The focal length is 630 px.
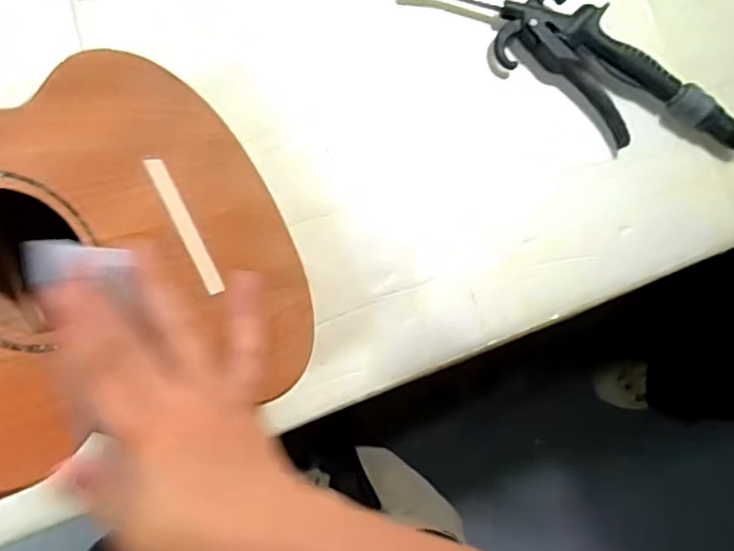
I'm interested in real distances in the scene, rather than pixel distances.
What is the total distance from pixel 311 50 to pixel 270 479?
0.377m

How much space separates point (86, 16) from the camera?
18.96 inches

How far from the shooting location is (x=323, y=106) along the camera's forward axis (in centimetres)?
52.2

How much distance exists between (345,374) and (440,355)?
78 millimetres

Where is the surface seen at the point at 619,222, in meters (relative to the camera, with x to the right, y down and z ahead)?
(0.215, -0.046, 0.569)

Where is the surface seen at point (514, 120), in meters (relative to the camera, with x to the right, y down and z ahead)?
(0.124, -0.133, 0.555)

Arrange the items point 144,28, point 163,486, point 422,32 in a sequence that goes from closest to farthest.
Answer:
point 163,486, point 144,28, point 422,32

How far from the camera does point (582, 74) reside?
546 mm

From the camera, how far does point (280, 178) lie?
1.660ft

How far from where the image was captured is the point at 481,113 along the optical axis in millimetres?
553

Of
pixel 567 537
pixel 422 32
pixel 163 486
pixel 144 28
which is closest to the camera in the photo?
pixel 163 486

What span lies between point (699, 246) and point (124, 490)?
521 millimetres

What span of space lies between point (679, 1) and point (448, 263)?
0.343 m

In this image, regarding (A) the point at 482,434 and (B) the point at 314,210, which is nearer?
(B) the point at 314,210

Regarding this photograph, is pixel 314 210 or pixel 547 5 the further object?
pixel 547 5

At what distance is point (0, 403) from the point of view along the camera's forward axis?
0.746ft

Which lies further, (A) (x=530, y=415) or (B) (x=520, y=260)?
(A) (x=530, y=415)

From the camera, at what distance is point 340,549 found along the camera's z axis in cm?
27.4

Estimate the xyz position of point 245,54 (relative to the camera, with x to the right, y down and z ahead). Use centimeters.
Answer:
(-10.3, -18.5, 51.5)

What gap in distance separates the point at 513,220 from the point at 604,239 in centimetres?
8.1

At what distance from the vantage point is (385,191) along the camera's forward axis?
52.4 cm

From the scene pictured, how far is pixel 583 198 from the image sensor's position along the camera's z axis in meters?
0.565

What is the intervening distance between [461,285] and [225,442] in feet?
0.967
